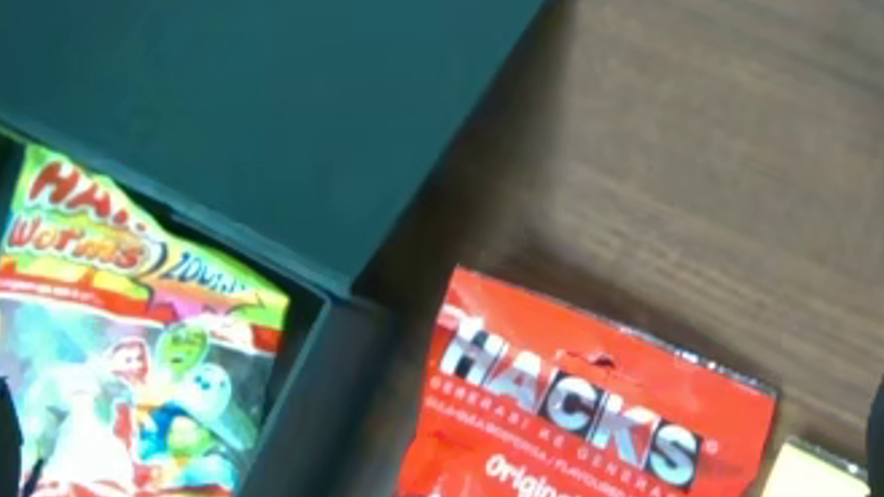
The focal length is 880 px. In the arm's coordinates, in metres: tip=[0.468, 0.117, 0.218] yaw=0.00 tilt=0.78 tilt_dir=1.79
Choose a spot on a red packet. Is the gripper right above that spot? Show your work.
Red packet: at (589, 436)
Going straight down, the gripper lands at: (563, 425)
Error right in the picture: about 0.008 m
Error up in the picture: about -0.003 m
Picture right, in the arm's axes = (cos(yaw), sin(yaw)) = (cos(0.00), sin(0.00)) = (1.000, 0.000)
Picture up, in the arm's axes = (-sin(yaw), cos(yaw)) = (0.000, 1.000)
Move = error right * picture right + error up * picture up = 0.008 * (1.000, 0.000) + (-0.003) * (0.000, 1.000) = (0.008, -0.003) m
Target = tip + move = (0.468, 0.117) + (0.008, -0.003) = (0.476, 0.114) m
Distance to move = sqrt(0.008^2 + (-0.003)^2) = 0.009 m
Lined up (within 0.02 m)? 0.009 < 0.02, so yes
